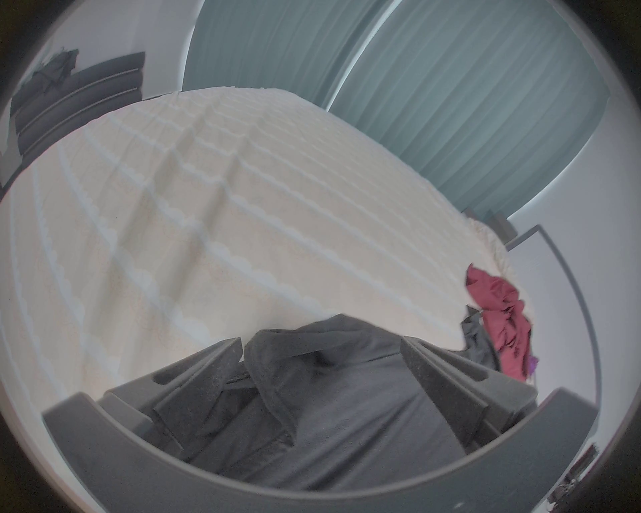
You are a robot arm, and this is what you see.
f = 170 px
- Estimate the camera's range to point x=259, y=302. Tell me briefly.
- Relative to the camera, point x=259, y=302 sits at a depth of 15.7 centimeters.
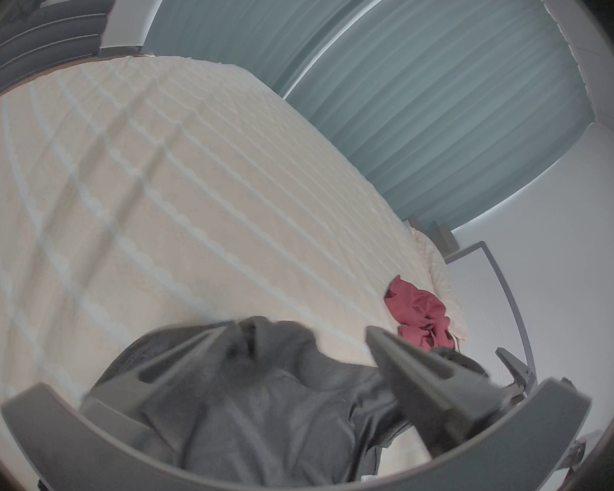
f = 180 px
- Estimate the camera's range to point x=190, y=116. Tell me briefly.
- Relative to the camera, point x=190, y=116 sits at a depth of 30.3 centimeters.
